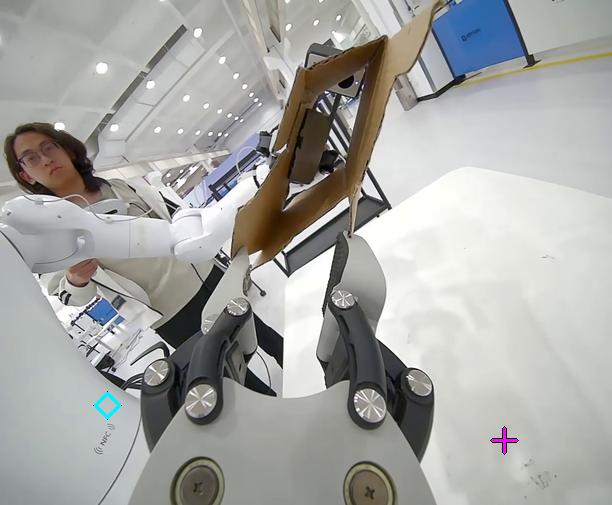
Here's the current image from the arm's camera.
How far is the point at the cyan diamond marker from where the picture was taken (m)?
0.31 m
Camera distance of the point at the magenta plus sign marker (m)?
0.19 m
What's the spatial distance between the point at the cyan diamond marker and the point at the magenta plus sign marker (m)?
0.47 m
